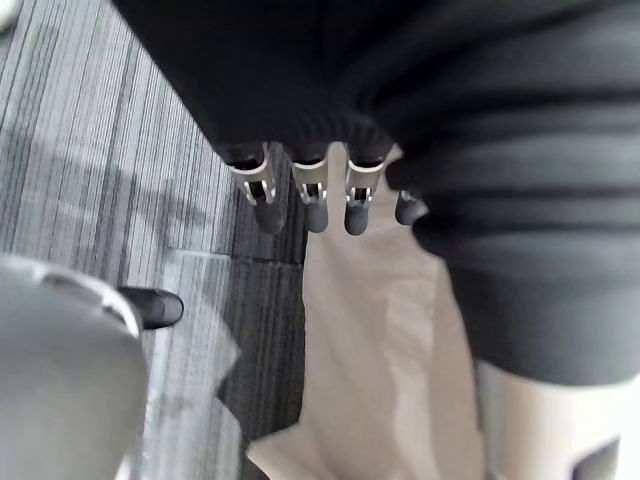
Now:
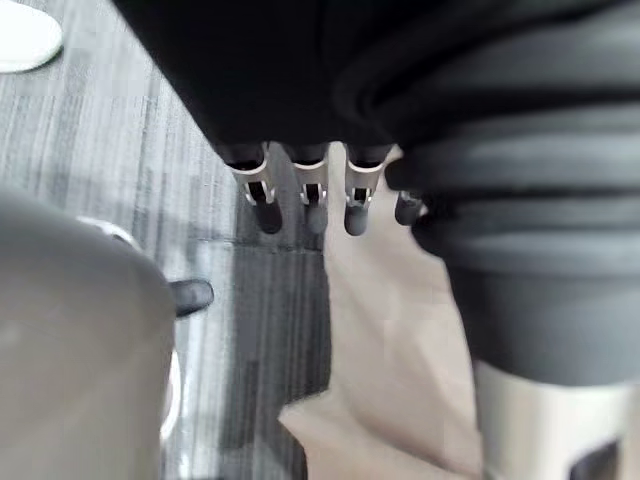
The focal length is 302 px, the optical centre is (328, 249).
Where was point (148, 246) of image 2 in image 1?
[113, 253]
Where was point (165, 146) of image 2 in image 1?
[137, 143]
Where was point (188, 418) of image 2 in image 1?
[149, 440]
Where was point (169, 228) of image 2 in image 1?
[137, 234]
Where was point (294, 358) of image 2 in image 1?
[264, 376]
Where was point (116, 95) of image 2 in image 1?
[84, 82]
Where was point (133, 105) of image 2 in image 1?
[103, 95]
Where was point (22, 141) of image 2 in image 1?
out of view
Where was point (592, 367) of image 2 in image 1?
on the gripper
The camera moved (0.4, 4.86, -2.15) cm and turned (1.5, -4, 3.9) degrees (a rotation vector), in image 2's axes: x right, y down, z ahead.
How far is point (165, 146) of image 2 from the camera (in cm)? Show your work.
Match in image 1: (137, 143)
Lens distortion: small
Without the rotation = (137, 143) rotated by (-1.5, 4, -3.9) degrees = (161, 168)
Parallax in y = 168 - 146 = 22 px
Pixels from centre = 168 - 249 = -81 px
Depth = (focal length · move down - pixels from centre · move ahead) / parallax = (302 · 4.86 - (-81) · (-2.15)) / 22 = (1467.72 - 174.15) / 22 = 1293.57 / 22 = 58.8 cm
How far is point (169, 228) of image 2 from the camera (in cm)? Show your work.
Match in image 1: (137, 234)
Lens distortion: small
Without the rotation = (137, 234) rotated by (-1.5, 4, -3.9) degrees = (165, 254)
Parallax in y = 254 - 228 = 26 px
Pixels from centre = 254 - 249 = 5 px
Depth = (focal length · move down - pixels from centre · move ahead) / parallax = (302 · 4.86 - 5 · (-2.15)) / 26 = (1467.72 - (-10.75)) / 26 = 1478.47 / 26 = 56.9 cm
